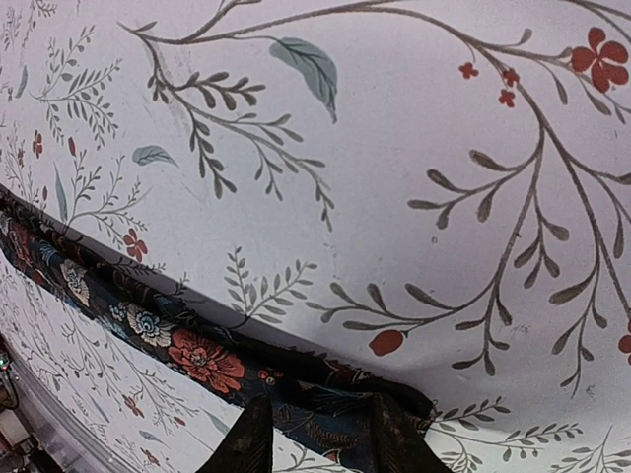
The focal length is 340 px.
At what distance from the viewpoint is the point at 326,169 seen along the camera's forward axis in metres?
0.09

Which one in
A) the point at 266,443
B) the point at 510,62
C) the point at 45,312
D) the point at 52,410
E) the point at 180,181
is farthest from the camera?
the point at 52,410

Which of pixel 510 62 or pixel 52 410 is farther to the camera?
pixel 52 410

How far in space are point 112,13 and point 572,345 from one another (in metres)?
0.20

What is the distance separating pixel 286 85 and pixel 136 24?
0.234 ft

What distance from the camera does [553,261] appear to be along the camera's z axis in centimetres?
6.9

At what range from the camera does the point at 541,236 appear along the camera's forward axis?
0.07m

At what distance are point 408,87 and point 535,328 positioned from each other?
2.75 inches

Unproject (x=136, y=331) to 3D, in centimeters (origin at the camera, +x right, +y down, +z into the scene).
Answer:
(-7.2, 3.9, 11.7)

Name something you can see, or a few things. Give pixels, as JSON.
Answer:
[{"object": "tie", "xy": [197, 360]}]

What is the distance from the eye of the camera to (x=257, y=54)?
8.3cm

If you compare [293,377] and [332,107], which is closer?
[332,107]

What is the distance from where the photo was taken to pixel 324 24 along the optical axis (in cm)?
7.4

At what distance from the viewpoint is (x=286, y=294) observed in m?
0.10

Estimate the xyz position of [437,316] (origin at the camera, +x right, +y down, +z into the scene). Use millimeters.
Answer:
(32, 22, 84)

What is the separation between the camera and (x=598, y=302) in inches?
2.57

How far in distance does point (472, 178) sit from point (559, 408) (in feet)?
0.25

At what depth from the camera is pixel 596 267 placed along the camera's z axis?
0.210ft
